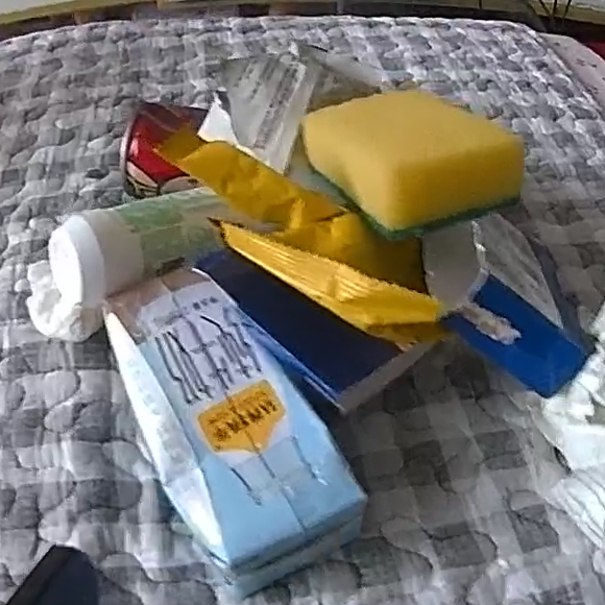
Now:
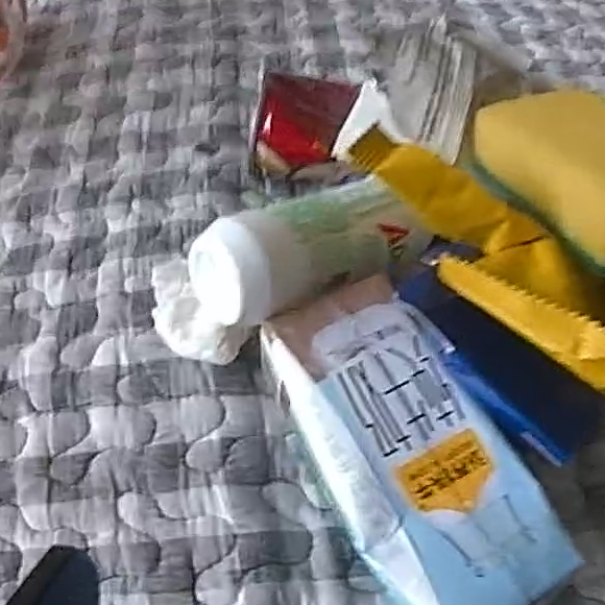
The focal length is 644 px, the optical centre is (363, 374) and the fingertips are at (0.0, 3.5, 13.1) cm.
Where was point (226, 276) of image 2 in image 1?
[72, 264]
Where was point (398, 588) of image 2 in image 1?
[192, 518]
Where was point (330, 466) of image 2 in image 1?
[142, 413]
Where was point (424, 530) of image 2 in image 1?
[216, 466]
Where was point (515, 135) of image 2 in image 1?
[322, 128]
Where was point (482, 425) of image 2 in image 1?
[275, 375]
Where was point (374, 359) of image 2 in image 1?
[188, 324]
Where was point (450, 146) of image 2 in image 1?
[282, 151]
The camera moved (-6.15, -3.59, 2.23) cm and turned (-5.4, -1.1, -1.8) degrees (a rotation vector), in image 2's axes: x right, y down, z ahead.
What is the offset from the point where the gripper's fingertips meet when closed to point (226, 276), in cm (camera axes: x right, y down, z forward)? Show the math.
In image 1: (72, 264)
Lens distortion: too large to triangulate
Depth ~ 19.7 cm
Right of the camera = (x - centre x) * depth / focal length = (226 - 363) * 19.7 / 644 = -4.2 cm
Down from the camera = (y - centre y) * depth / focal length = (276 - 374) * 19.7 / 644 = -3.0 cm
From the fingertips = (right, down, depth) - fingertips = (-4.2, -3.0, 19.7) - (0.0, 3.5, 13.1) = (-4.2, -6.5, 6.6) cm
Between the fingers? no
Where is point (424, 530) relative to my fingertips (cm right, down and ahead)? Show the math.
In image 1: (216, 466)
Lens distortion: small
Without the rotation = (216, 466) rotated by (5.4, 1.1, 1.8) degrees = (228, 400)
Disparity in x = 228 - 424 = -196 px
Pixels from centre = 228 - 363 = -135 px
Depth = (focal length * move right - pixels from centre * move ahead) / disparity = (644 * (-6.15) - (-135) * 2.23) / (-196) = (-3960.6 - (-301.05)) / (-196) = -3659.55 / (-196) = 18.7 cm
Right of the camera ~ 1.8 cm
Down from the camera ~ 4.7 cm
From the fingertips = (right, down, depth) - fingertips = (1.8, 4.7, 18.7) - (0.0, 3.5, 13.1) = (1.8, 1.2, 5.6) cm
Between the fingers? no
